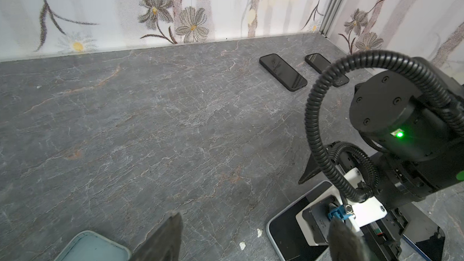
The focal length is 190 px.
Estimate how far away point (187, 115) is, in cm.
39.8
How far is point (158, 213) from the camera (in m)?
0.274
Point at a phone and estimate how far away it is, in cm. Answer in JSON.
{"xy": [273, 62], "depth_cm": 57.8}
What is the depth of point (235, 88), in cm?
48.4
